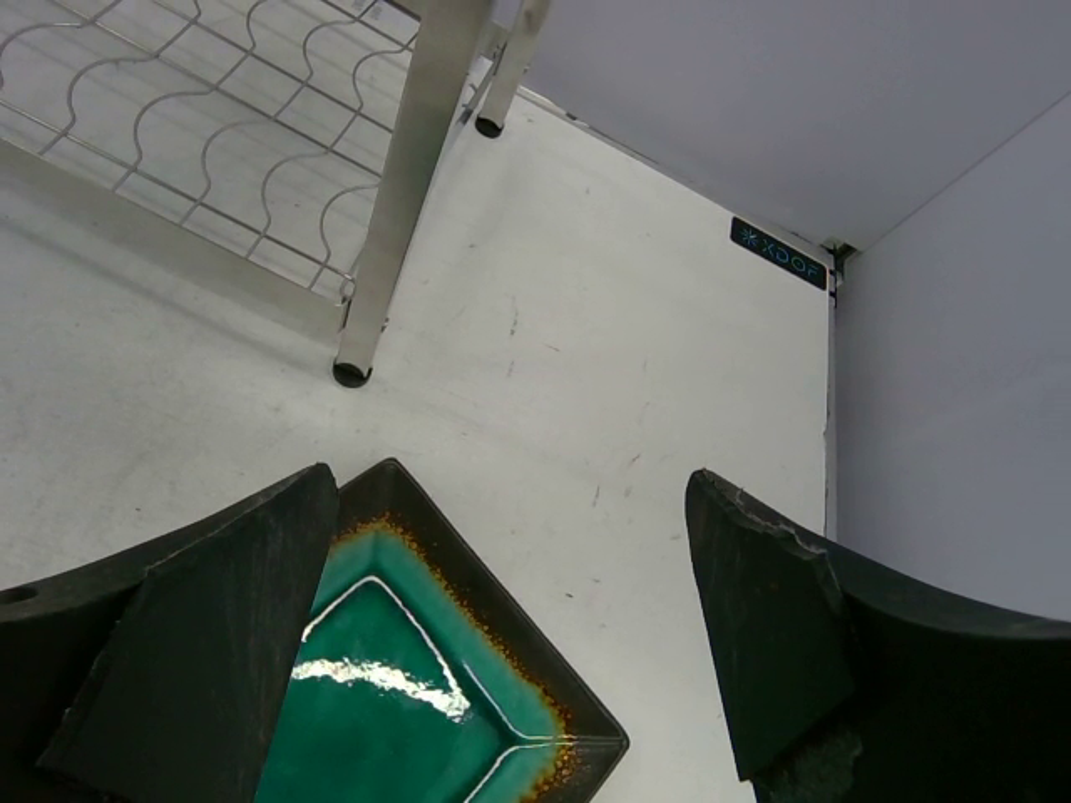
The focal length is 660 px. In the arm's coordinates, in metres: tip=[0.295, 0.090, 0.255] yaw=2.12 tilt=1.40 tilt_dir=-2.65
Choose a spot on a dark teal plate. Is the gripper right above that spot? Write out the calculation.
Dark teal plate: pixel (429, 695)
Going straight down, the gripper lands at: (367, 639)
Offset right in the picture ~ 0.035 m
Offset up in the picture ~ -0.025 m
Picture right, in the arm's axes = (cos(yaw), sin(yaw)) = (cos(2.12), sin(2.12)) = (-0.522, 0.853)
Picture up, in the arm's axes = (-sin(yaw), cos(yaw)) = (-0.853, -0.522)
Move = offset right * picture right + offset up * picture up = 0.035 * (-0.522, 0.853) + (-0.025) * (-0.853, -0.522) = (0.003, 0.043) m
Goal = tip + move = (0.295, 0.090) + (0.003, 0.043) = (0.298, 0.133) m
Distance to move = sqrt(0.003**2 + 0.043**2) = 0.043 m
Lined up (within 0.02 m)? 0.043 >= 0.02, so no
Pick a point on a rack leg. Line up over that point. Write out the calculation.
Rack leg: pixel (414, 126)
Going straight down, the gripper lands at: (367, 639)
Offset right in the picture ~ -0.030 m (as if seen from straight overhead; perspective puts the point's pixel right of the landing spot)
Offset up in the picture ~ 0.150 m
Picture right, in the arm's axes = (cos(yaw), sin(yaw)) = (cos(2.12), sin(2.12)) = (-0.522, 0.853)
Picture up, in the arm's axes = (-sin(yaw), cos(yaw)) = (-0.853, -0.522)
Move = offset right * picture right + offset up * picture up = -0.030 * (-0.522, 0.853) + 0.150 * (-0.853, -0.522) = (-0.112, -0.104) m
Goal = tip + move = (0.295, 0.090) + (-0.112, -0.104) = (0.183, -0.014) m
Distance to move = sqrt((-0.112)**2 + (-0.104)**2) = 0.153 m
Lined up before the move (within 0.02 m)? 0.153 >= 0.02, so no
